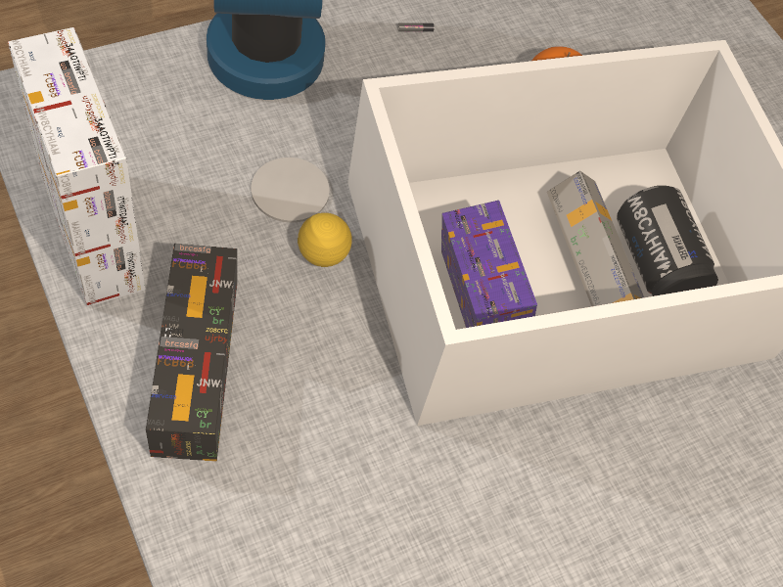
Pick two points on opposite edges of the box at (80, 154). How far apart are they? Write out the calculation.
Physical size ≈ 26.6 cm
Edges: (49, 32), (118, 298)
Size in pixels = √((118 - 49)² + (298 - 32)²) = 275 px
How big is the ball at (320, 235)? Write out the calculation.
Physical size ≈ 5.5 cm
Edges: (305, 220), (343, 258)
Size in pixels = √((343 - 305)² + (258 - 220)²) = 54 px
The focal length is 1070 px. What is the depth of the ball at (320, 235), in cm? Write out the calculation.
Distance = focal length × physical size / size in pixels = 1070 × 5.5 / 54 = 109.0 cm
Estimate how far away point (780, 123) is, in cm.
132.1
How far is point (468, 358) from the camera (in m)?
0.942
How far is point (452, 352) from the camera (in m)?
0.923
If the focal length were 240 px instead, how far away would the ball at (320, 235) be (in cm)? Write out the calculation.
Distance = focal length × physical size / size in pixels = 240 × 5.5 / 54 = 24.4 cm
